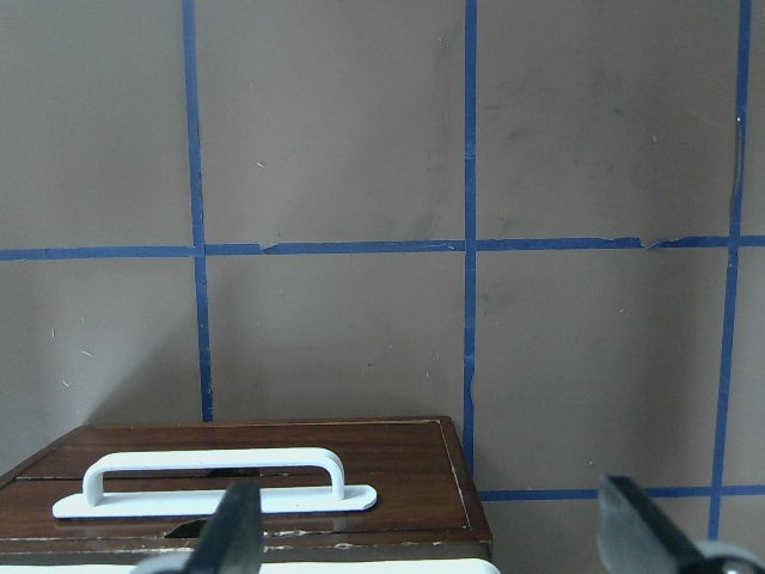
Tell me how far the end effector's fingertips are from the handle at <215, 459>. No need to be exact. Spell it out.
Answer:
Twenty-four centimetres
